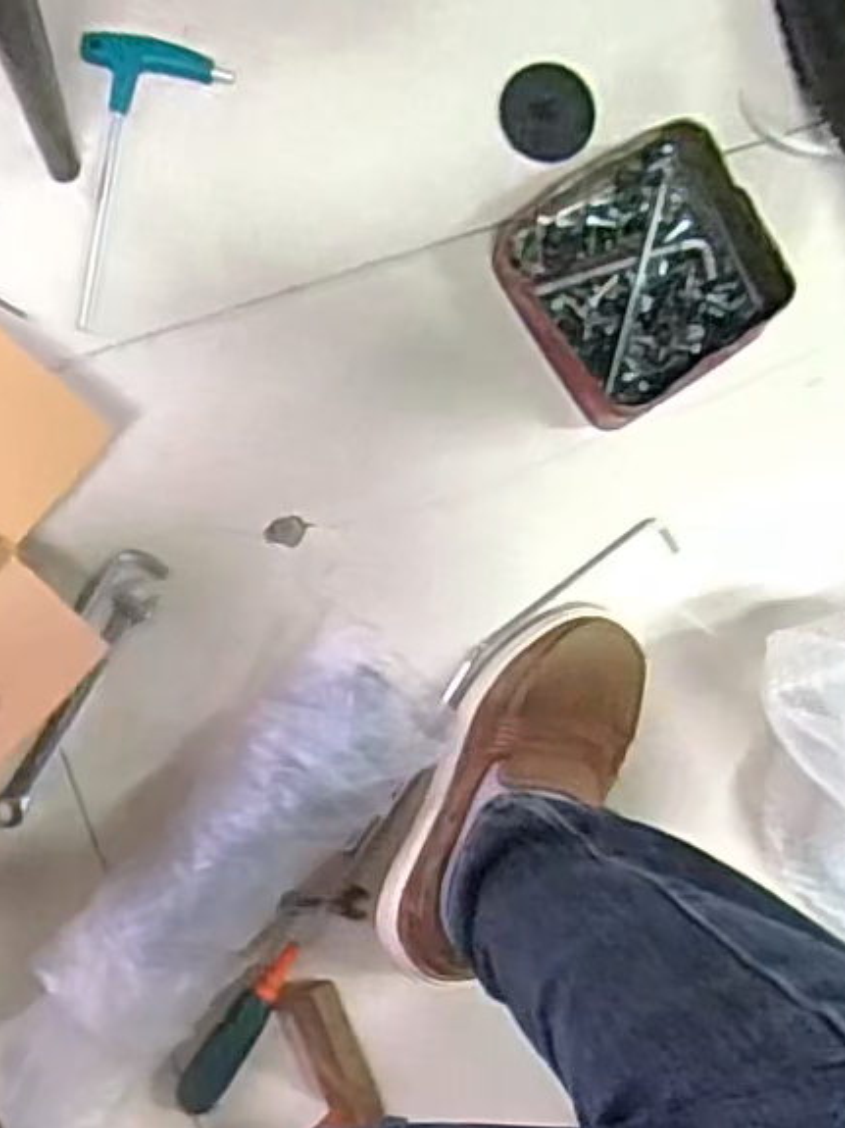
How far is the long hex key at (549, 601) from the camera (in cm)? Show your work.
Endpoints: (441, 696), (671, 533)
Physical size ~ 19.9 cm
Apparent size = sqrt((671 - 441)**2 + (696 - 533)**2) = 282 px
Focal length ~ 1100 px
Depth = focal length * physical size / apparent size = 1100 * 19.9 / 282 = 77.6 cm
